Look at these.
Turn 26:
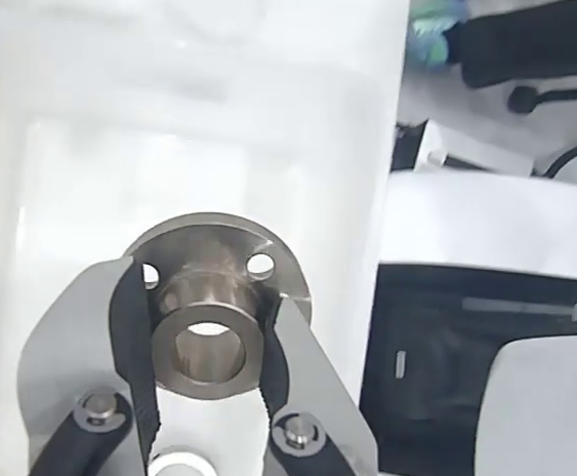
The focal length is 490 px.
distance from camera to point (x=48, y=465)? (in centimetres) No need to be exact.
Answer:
7 cm
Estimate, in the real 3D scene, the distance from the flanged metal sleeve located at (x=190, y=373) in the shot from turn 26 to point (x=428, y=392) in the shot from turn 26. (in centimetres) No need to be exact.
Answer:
71 cm
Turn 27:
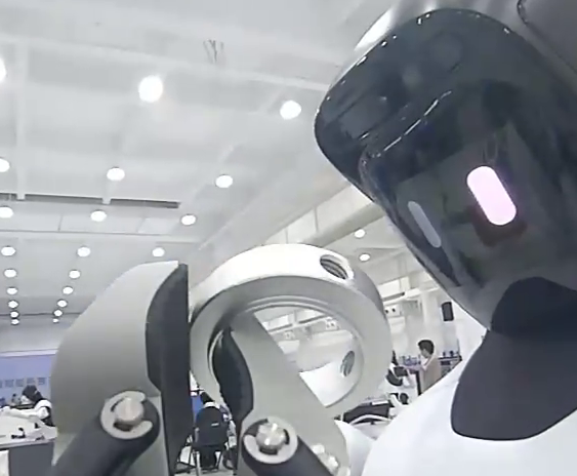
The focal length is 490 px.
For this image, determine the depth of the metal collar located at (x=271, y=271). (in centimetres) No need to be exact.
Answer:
12 cm
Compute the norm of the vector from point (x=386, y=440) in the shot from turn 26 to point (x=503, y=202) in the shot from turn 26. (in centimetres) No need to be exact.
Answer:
38 cm
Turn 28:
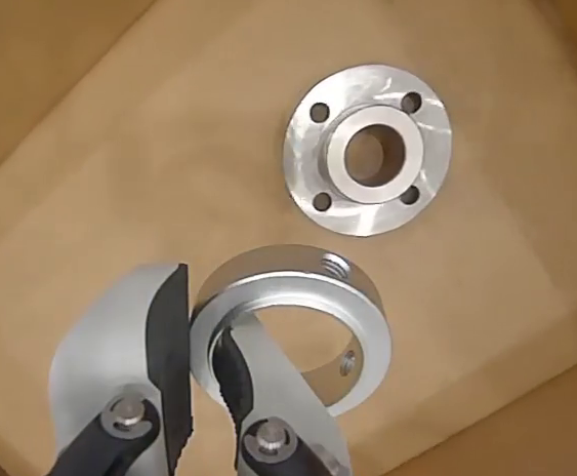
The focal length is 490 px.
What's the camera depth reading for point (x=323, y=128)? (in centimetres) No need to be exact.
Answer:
18 cm
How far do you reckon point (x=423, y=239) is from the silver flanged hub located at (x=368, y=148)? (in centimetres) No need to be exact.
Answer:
4 cm
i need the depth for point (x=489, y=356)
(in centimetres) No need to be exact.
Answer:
20 cm
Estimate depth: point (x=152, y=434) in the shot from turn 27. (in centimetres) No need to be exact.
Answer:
8 cm
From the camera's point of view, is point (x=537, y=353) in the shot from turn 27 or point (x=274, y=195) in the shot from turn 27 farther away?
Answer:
point (x=274, y=195) in the shot from turn 27
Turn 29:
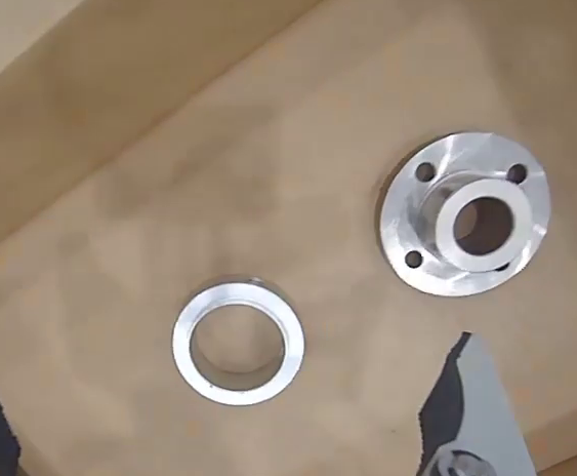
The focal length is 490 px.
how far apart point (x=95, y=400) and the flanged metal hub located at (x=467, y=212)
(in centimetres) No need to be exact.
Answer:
16 cm
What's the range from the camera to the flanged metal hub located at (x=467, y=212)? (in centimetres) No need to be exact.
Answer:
18 cm
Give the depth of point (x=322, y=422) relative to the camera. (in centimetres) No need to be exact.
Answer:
20 cm
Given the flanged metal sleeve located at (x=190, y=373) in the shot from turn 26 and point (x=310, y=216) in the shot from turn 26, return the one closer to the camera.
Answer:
the flanged metal sleeve located at (x=190, y=373) in the shot from turn 26
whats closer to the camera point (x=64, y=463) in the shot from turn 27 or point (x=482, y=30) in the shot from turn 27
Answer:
point (x=64, y=463) in the shot from turn 27
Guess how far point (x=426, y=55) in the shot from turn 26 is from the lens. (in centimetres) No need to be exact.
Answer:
99 cm
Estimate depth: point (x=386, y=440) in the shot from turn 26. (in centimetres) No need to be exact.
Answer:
73 cm
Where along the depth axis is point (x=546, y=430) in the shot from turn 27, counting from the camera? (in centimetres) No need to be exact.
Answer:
28 cm
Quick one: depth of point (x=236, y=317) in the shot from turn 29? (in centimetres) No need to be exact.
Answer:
19 cm
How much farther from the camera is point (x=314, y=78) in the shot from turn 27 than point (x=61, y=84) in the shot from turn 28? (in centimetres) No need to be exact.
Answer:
540 cm
